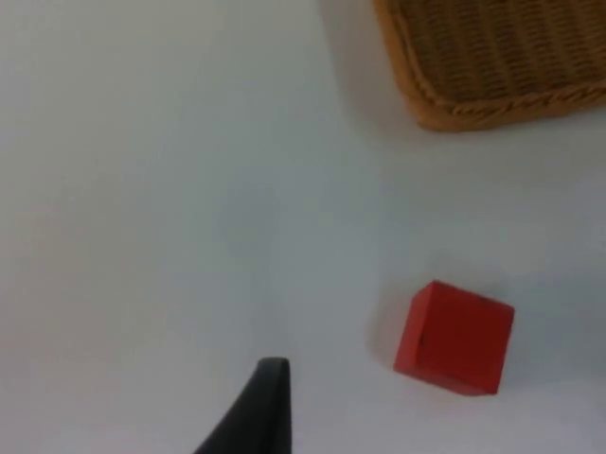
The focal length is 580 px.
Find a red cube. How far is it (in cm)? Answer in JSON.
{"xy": [455, 337], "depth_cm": 31.7}
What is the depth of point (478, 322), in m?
0.321
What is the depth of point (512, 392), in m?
0.359
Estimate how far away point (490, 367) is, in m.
0.314
